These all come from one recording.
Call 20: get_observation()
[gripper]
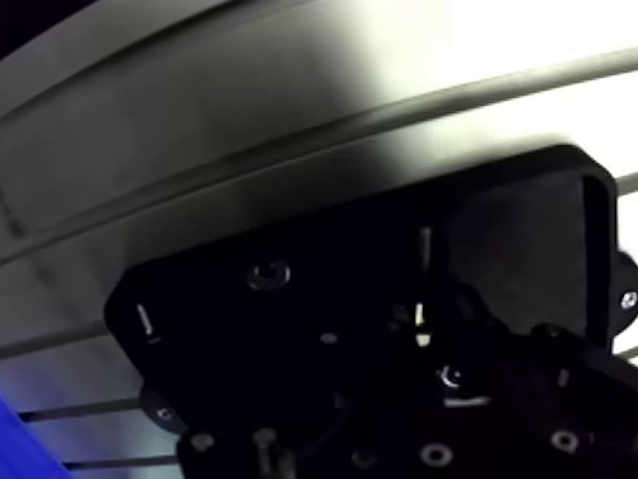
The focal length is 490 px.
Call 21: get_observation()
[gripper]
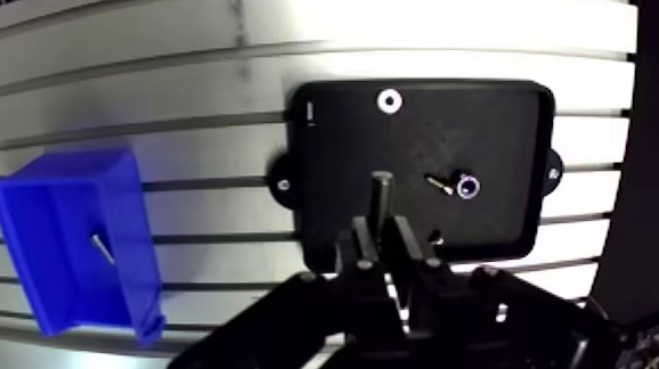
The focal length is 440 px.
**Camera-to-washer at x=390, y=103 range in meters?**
0.31 m

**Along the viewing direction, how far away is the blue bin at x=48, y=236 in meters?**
0.32 m

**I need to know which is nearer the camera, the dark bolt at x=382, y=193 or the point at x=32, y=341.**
the dark bolt at x=382, y=193

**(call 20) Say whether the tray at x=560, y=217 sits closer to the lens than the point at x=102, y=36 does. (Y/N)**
N

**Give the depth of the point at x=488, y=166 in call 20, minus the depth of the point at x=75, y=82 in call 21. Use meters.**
-0.13 m

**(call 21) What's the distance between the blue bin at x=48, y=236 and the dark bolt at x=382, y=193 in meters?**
0.31 m

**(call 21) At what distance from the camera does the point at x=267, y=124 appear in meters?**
0.32 m

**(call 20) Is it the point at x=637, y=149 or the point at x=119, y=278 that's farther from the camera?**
the point at x=119, y=278

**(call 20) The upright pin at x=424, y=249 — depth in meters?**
0.17 m

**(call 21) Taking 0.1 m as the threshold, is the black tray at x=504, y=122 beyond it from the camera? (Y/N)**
Y

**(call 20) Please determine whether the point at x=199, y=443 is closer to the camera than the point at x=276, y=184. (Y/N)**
Y

